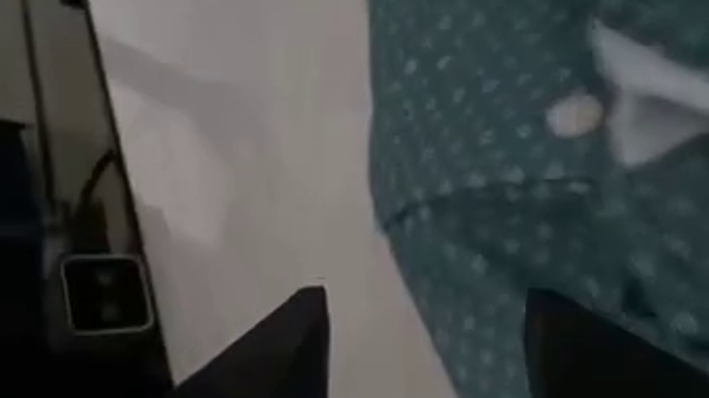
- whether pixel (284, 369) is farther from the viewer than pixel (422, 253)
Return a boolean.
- False
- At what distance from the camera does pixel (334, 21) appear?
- 287 mm
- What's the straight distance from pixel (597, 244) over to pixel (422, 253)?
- 61 mm
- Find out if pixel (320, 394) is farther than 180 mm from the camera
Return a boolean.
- False
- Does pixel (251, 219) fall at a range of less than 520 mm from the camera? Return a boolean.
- True
